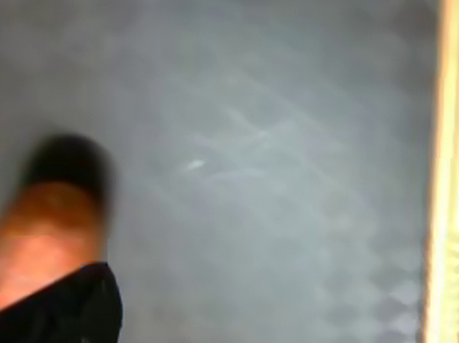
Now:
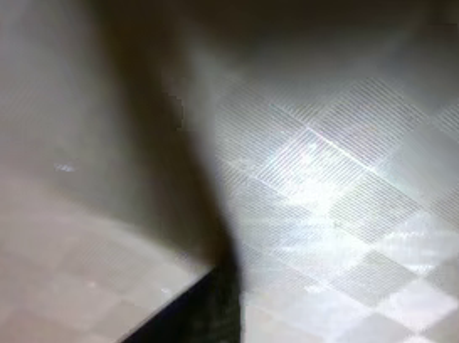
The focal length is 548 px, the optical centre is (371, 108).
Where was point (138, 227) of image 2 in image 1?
[246, 1]
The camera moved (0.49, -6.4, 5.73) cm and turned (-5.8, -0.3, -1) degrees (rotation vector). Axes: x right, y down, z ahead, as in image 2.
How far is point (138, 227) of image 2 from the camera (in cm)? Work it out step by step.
In image 1: (246, 1)
Lens distortion: small
Corrected for the turn = (246, 1) rotated by (5.8, 0.3, 1) degrees = (248, -60)
Parallax in y = -60 - 227 = -287 px
Pixels from centre = -60 - 108 = -168 px
Depth = (focal length · move down - pixels from centre · move ahead) / parallax = (548 · (-6.4) - (-168) · 5.73) / (-287) = (-3507.2 - (-962.64)) / (-287) = -2544.56 / (-287) = 8.9 cm
